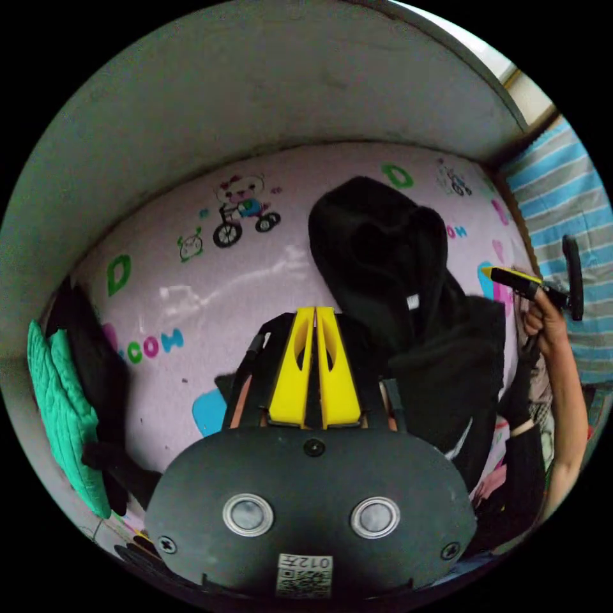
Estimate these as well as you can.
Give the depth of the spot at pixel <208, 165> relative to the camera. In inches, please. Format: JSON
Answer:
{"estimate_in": 11.6}
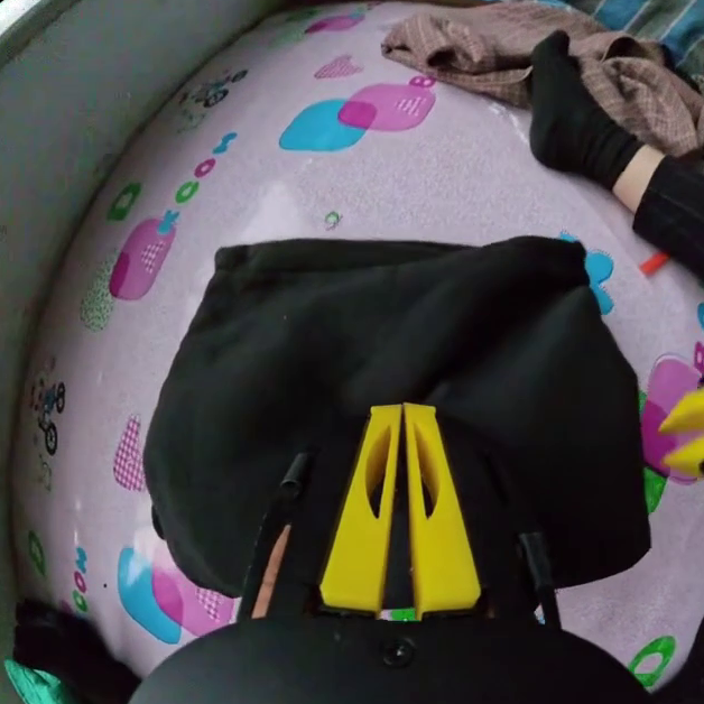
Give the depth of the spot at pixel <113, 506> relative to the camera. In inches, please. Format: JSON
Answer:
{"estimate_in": 13.8}
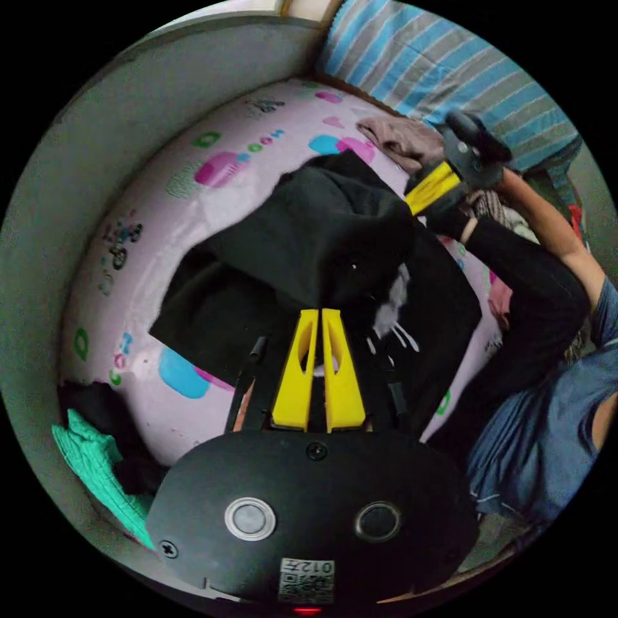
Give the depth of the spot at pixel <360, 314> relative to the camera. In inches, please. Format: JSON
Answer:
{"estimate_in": 15.4}
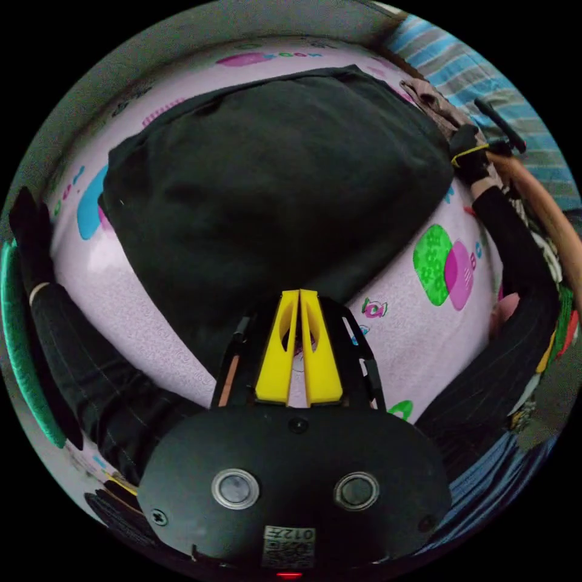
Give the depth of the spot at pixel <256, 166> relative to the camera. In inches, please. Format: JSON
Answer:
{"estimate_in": 5.4}
